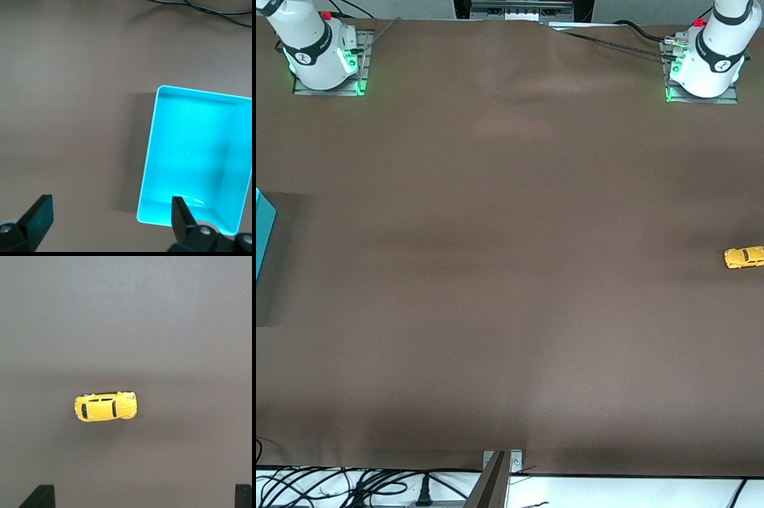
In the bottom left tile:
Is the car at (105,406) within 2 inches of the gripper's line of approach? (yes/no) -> No.
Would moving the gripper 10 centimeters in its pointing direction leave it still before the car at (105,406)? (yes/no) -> Yes.
